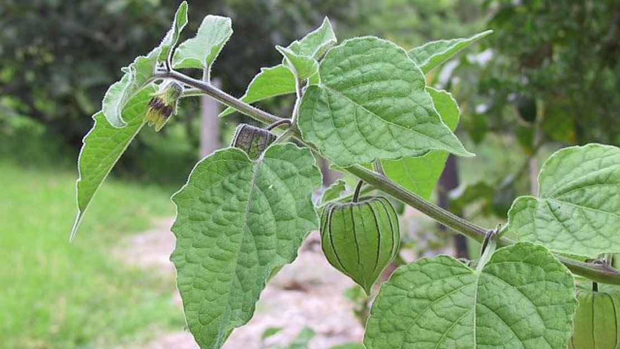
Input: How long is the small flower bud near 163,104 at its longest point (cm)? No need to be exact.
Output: 2
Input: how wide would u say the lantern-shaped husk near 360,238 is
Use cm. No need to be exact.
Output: 3
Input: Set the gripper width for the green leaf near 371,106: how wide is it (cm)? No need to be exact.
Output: 5
